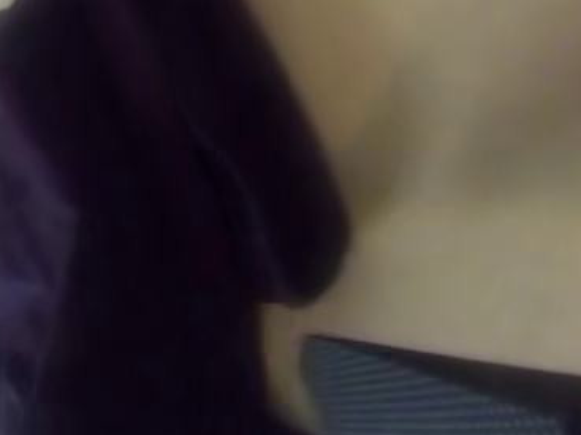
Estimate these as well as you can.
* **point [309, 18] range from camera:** 117 mm
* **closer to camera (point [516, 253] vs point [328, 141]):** point [516, 253]
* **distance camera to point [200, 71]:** 120 mm
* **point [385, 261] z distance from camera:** 124 mm
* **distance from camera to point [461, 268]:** 111 mm
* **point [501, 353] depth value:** 109 mm
